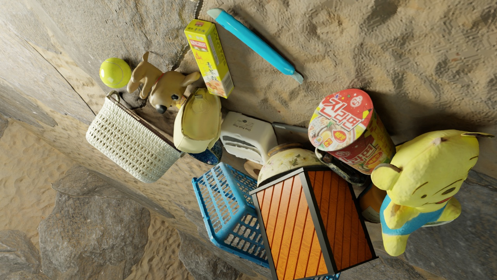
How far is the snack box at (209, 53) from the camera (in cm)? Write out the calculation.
Edge pixels: (195, 19), (225, 98)
Real size ≈ 14.0 cm
Apparent size = sqrt((225 - 195)^2 + (98 - 19)^2) = 85 px
Focal length ≈ 360 px
Depth = focal length * real size / apparent size = 360 * 14.0 / 85 = 59.3 cm
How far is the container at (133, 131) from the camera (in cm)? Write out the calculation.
Edge pixels: (98, 112), (164, 173)
Real size ≈ 23.5 cm
Apparent size = sqrt((164 - 98)^2 + (173 - 112)^2) = 90 px
Depth = focal length * real size / apparent size = 360 * 23.5 / 90 = 94.0 cm
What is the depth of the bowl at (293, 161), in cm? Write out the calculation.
Edge pixels: (257, 185), (324, 164)
Real size ≈ 13.5 cm
Apparent size = sqrt((324 - 257)^2 + (185 - 164)^2) = 70 px
Depth = focal length * real size / apparent size = 360 * 13.5 / 70 = 69.4 cm
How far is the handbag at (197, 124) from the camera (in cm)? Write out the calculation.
Edge pixels: (197, 87), (197, 153)
Real size ≈ 13.2 cm
Apparent size = 153 - 87 = 66 px
Depth = focal length * real size / apparent size = 360 * 13.2 / 66 = 72.0 cm
